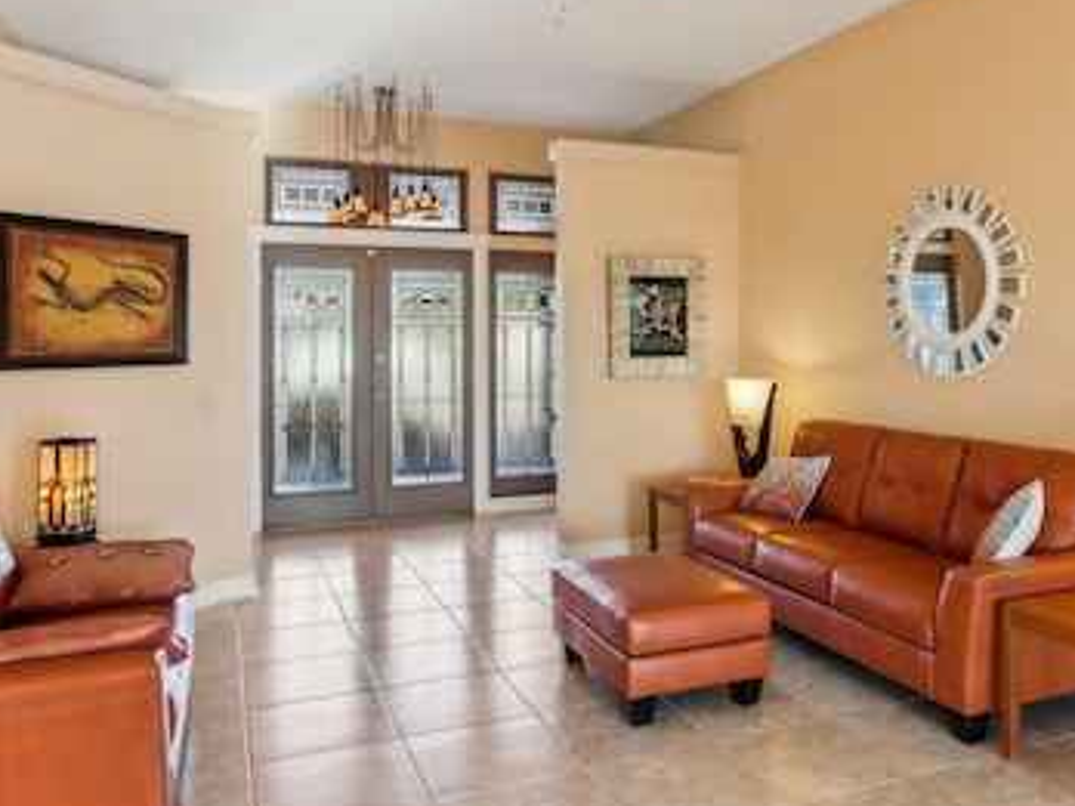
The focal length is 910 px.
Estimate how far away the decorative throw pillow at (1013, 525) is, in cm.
353.3
